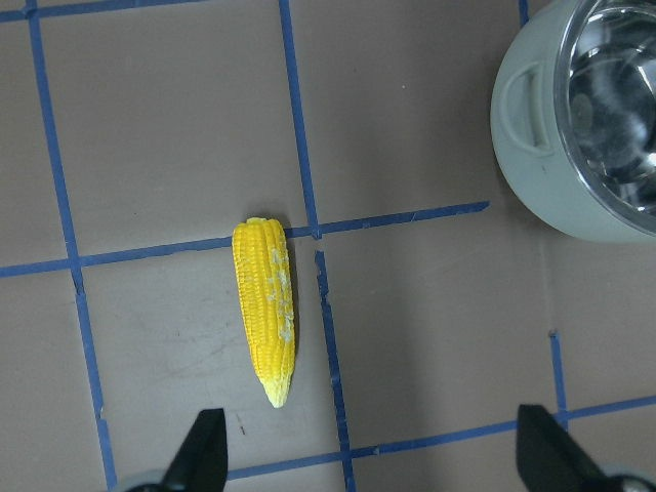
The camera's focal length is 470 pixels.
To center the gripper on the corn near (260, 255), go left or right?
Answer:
My answer: left.
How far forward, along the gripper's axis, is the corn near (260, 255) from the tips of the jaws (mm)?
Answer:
285 mm or so.
